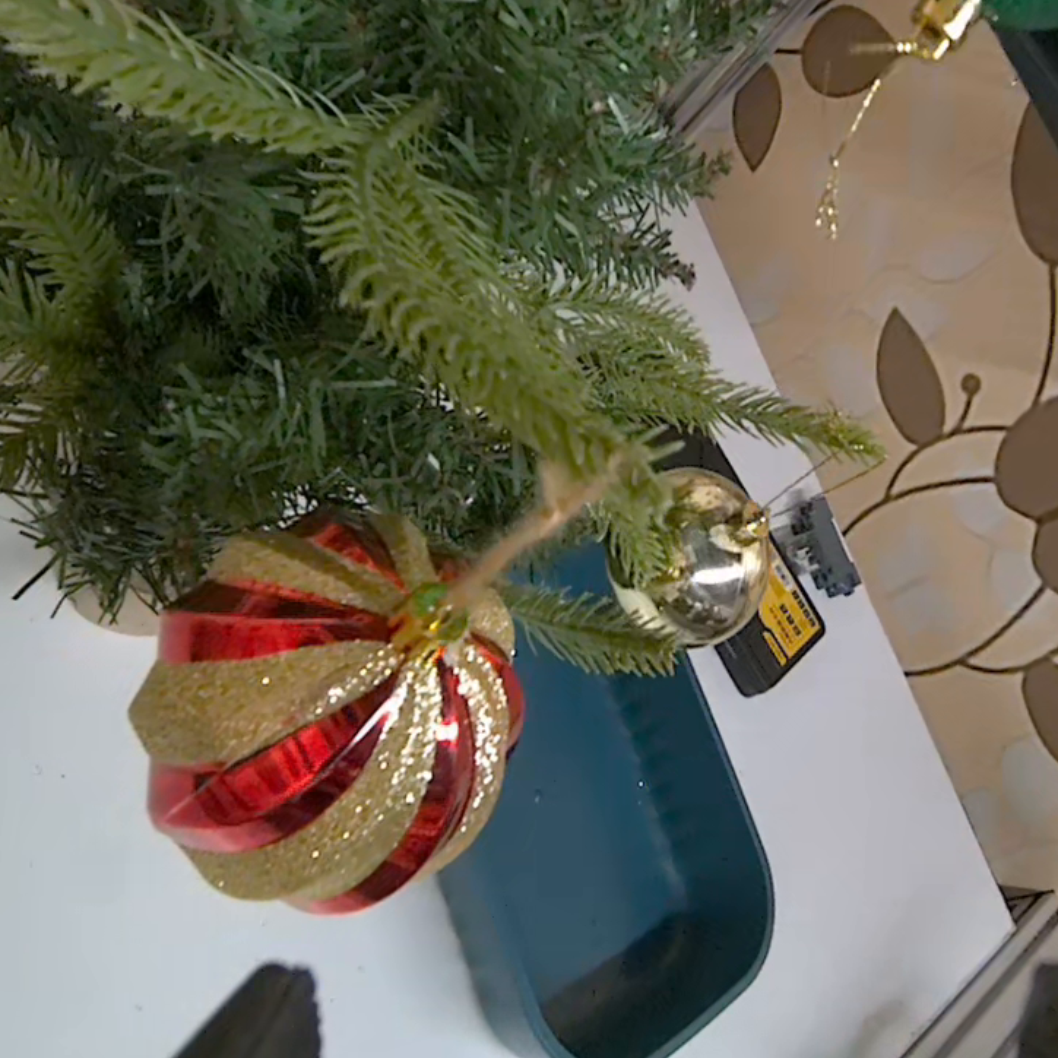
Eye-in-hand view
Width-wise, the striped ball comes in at three inches.
